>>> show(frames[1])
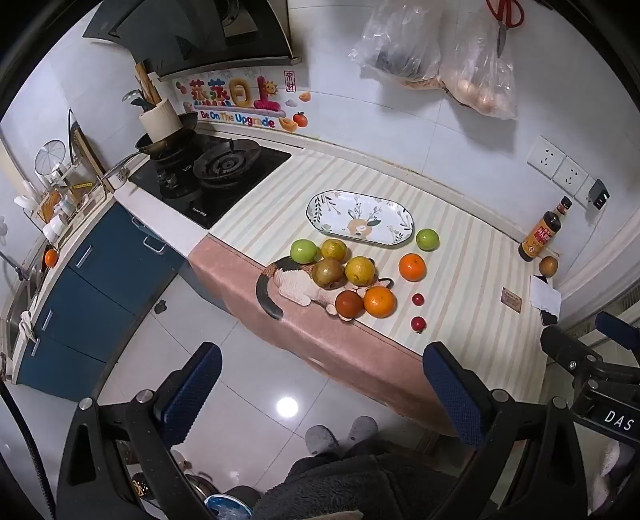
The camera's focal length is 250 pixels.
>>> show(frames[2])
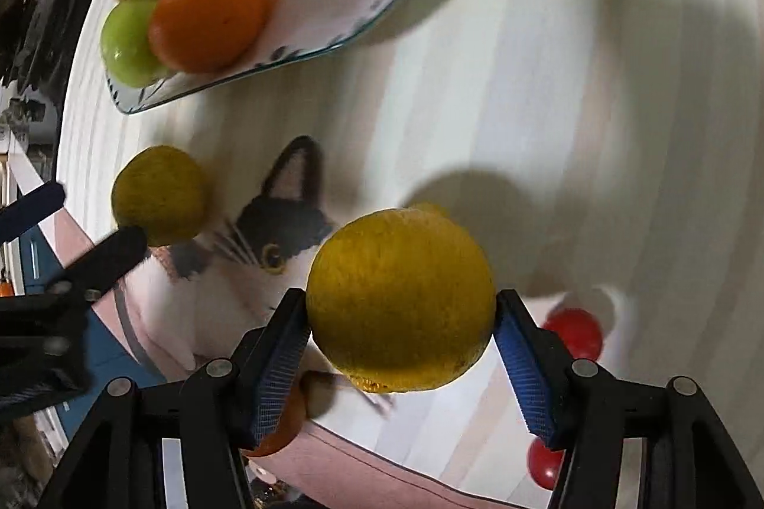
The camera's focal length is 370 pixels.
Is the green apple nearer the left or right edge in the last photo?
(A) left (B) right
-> (A) left
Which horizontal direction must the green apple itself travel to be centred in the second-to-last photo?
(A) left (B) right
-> (A) left
